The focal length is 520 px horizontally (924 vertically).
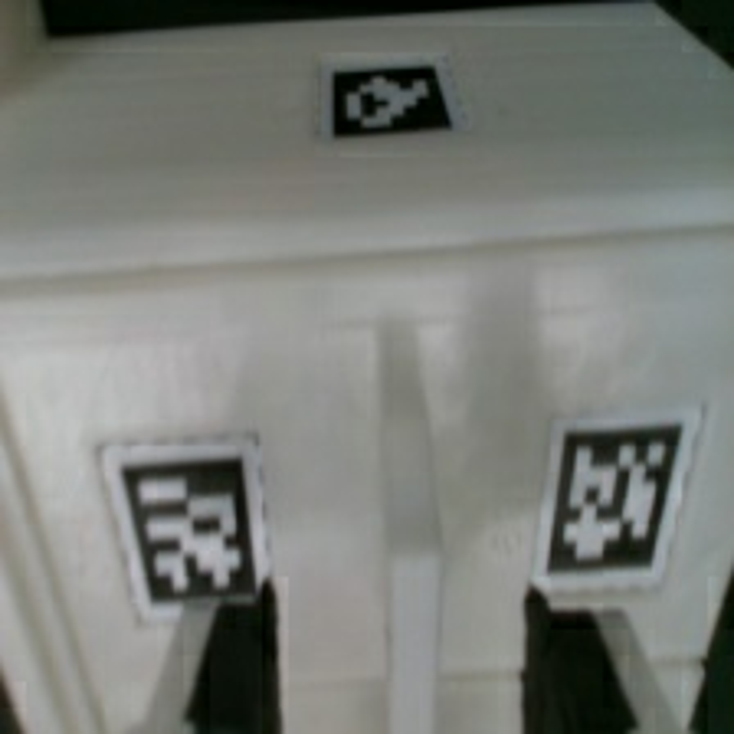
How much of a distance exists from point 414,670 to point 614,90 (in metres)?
0.07

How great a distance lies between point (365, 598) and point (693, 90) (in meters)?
0.08

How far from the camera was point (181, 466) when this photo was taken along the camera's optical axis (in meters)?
0.09

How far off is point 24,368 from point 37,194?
0.01 metres

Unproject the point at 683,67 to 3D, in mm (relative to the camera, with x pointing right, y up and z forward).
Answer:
(59, 31, 98)

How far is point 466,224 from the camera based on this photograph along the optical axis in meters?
0.07

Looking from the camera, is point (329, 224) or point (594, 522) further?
point (594, 522)

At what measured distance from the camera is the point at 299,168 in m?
0.08

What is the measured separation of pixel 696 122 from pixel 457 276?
0.142 feet

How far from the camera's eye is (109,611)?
0.312ft

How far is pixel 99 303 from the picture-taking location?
0.07 metres

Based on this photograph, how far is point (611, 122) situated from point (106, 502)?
90 mm

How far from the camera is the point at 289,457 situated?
85mm

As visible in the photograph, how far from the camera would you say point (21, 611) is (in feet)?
0.29

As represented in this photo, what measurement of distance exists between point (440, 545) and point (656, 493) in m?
0.04

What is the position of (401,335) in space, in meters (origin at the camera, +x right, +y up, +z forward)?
(0.004, 0.002, 0.078)

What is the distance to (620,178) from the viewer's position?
7.4 centimetres

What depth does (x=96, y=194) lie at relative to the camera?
0.249 ft

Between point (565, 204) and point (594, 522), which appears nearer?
point (565, 204)

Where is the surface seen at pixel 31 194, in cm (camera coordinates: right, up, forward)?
(-5.0, 1.4, 7.6)
